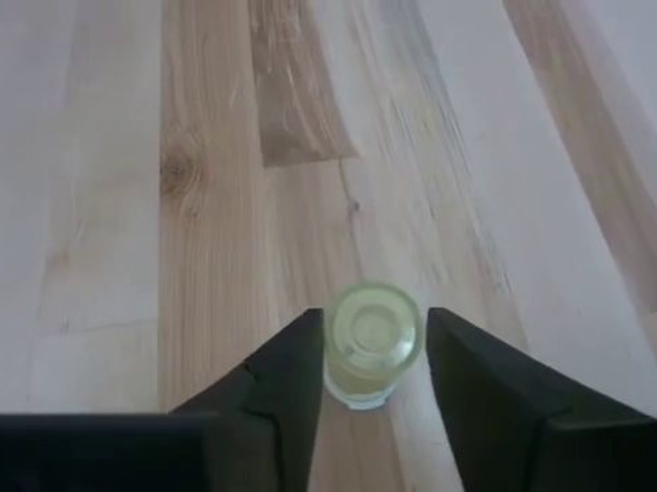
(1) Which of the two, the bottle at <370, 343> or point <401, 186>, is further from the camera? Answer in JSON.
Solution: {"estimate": "point <401, 186>"}
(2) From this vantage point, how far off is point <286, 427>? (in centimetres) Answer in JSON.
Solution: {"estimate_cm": 6.4}
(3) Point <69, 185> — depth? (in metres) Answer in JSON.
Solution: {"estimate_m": 0.185}
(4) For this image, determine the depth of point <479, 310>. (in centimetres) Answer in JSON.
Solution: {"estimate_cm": 16.3}
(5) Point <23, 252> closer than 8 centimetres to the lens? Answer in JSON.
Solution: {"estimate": false}
